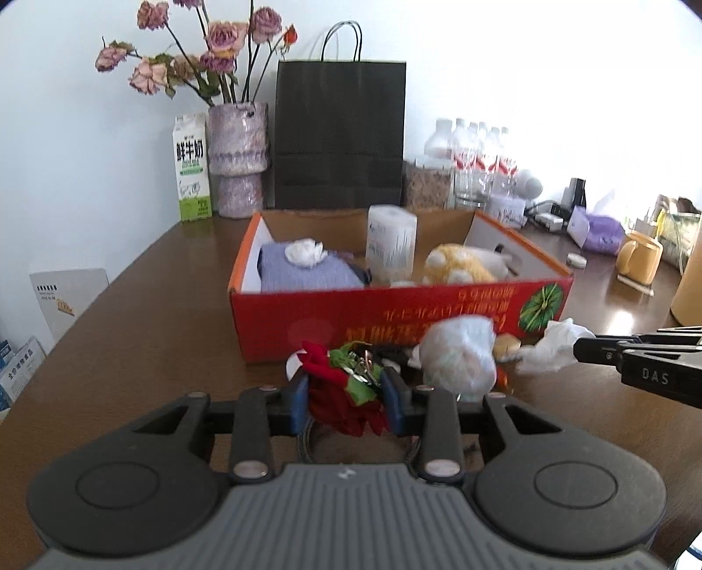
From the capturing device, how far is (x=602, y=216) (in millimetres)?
555

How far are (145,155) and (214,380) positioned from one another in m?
0.71

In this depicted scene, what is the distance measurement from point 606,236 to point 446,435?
2.459 ft

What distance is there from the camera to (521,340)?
0.30 metres

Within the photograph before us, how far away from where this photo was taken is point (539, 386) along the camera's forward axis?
247 mm

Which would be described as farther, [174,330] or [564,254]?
[564,254]

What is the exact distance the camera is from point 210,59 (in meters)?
0.41

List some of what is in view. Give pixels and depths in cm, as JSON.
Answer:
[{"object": "black paper bag", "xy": [340, 132], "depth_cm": 58.4}, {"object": "purple cloth", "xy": [303, 272], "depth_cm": 32.6}, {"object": "milk carton", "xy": [192, 171], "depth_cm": 60.6}, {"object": "paper roll", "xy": [391, 246], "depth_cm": 37.4}, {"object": "yellow plush toy", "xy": [461, 263], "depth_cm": 33.5}, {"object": "red cardboard box", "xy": [395, 316], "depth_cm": 26.1}]

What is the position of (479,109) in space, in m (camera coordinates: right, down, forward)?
(0.320, -0.443, 0.656)

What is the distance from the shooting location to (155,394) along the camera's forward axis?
232 mm

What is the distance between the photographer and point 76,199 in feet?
2.23

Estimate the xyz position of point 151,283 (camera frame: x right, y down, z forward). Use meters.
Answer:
(-0.274, -0.014, 0.401)

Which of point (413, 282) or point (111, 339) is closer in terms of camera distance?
point (111, 339)

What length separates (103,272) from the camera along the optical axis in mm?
796

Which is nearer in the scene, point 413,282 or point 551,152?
point 413,282

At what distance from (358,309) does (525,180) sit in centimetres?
68.0

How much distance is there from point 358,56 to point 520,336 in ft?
2.15

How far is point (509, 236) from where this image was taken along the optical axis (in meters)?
0.39
